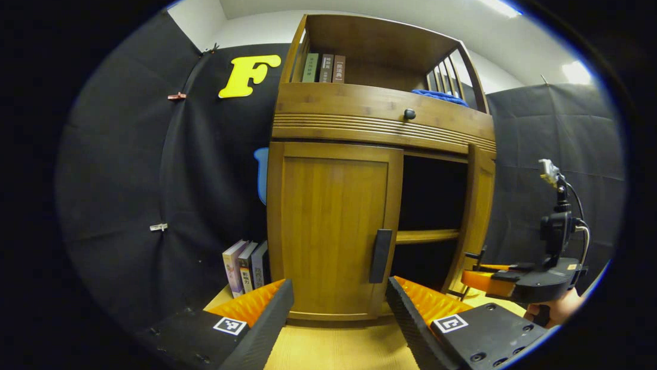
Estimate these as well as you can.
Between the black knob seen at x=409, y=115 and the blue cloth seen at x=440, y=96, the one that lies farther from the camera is the blue cloth.
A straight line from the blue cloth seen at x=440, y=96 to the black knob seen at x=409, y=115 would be 22.8 cm long.
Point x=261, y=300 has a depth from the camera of 10.3 cm.
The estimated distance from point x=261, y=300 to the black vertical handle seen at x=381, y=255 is 31.7 cm.
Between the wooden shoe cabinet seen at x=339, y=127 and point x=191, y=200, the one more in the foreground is the wooden shoe cabinet seen at x=339, y=127.
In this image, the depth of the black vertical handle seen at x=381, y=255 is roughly 36.7 cm.
